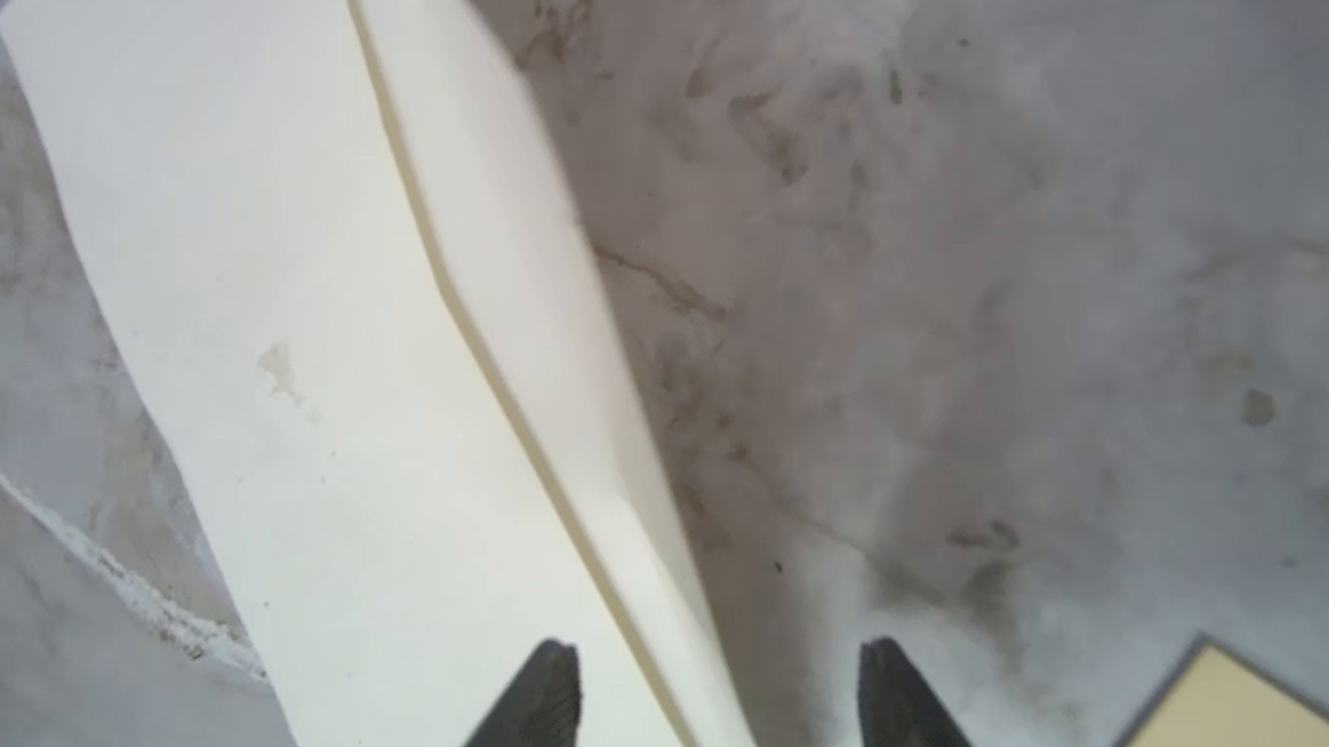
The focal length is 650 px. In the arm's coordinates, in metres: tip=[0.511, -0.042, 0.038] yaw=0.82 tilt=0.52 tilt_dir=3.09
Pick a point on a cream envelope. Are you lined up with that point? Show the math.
Cream envelope: pixel (286, 250)
Where the gripper would land: (760, 612)
Error right in the picture ≈ -0.105 m
Error up in the picture ≈ 0.057 m
Picture right, in the arm's axes = (cos(yaw), sin(yaw)) = (cos(0.82), sin(0.82)) = (0.682, 0.731)
Picture up, in the arm's axes = (-sin(yaw), cos(yaw)) = (-0.731, 0.682)
Move = error right × picture right + error up × picture up = -0.105 × (0.682, 0.731) + 0.057 × (-0.731, 0.682) = (-0.113, -0.038) m
Target = tip + move = (0.511, -0.042) + (-0.113, -0.038) = (0.398, -0.080) m
Length of the move = √((-0.113)² + (-0.038)²) = 0.119 m
Lined up (within 0.02 m)? 0.119 ≥ 0.02, so no
